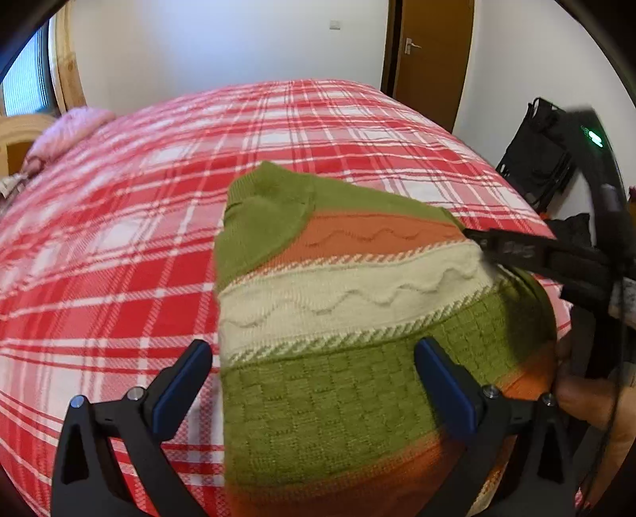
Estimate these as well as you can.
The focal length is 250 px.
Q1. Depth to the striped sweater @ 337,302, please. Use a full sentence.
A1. The striped sweater @ 337,302 sits 10.5 centimeters from the camera.

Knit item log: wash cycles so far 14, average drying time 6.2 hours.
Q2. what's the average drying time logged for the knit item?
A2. The logged average drying time is 6.2 hours.

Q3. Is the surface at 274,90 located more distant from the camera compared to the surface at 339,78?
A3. no

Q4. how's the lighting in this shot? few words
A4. bright, mostly even indoor light

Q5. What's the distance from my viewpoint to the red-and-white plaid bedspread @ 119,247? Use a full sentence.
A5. The picture puts the red-and-white plaid bedspread @ 119,247 at a depth of 18.1 centimeters.

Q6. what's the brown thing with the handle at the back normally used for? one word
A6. entry

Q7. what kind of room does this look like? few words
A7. a bedroom

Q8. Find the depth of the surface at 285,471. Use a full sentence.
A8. The surface at 285,471 has a depth from the camera of 6.6 centimeters.

